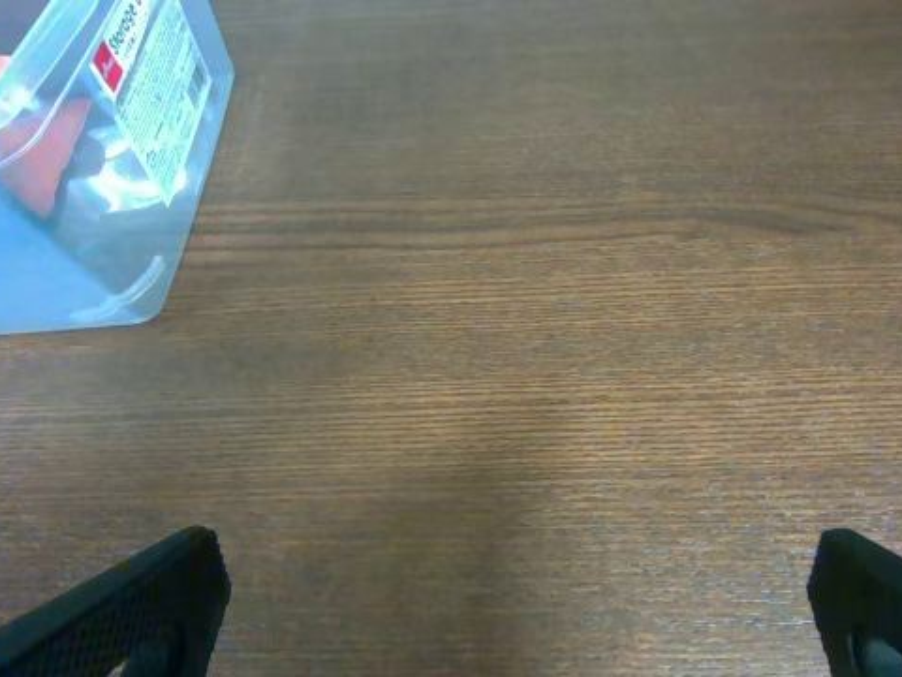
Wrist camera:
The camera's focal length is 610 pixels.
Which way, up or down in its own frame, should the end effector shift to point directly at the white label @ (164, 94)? up
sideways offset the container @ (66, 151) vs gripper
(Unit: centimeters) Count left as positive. 14.2
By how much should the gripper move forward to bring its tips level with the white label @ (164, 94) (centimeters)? 18.6
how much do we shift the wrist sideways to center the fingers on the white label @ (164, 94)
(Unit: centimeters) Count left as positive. 14.1
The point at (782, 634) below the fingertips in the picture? yes
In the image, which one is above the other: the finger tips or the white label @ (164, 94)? the white label @ (164, 94)
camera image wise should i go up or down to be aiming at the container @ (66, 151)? up
